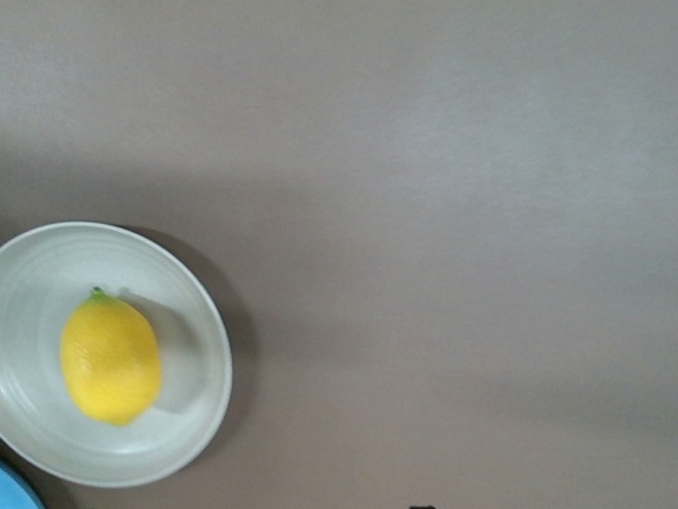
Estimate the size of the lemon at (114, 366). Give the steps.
Actual size ≈ 7.3 cm
Endpoints: (67, 322), (152, 401)
Size in pixels = √((152 − 67)² + (401 − 322)²) = 116 px
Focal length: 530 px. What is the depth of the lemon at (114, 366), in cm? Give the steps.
Depth = focal length × actual size ÷ size in pixels = 530 × 7.3 ÷ 116 = 33.4 cm
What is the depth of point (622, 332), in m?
0.360
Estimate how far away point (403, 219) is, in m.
0.354
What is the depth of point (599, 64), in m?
0.319
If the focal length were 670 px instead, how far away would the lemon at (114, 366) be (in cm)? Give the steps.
Depth = focal length × actual size ÷ size in pixels = 670 × 7.3 ÷ 116 = 42.2 cm
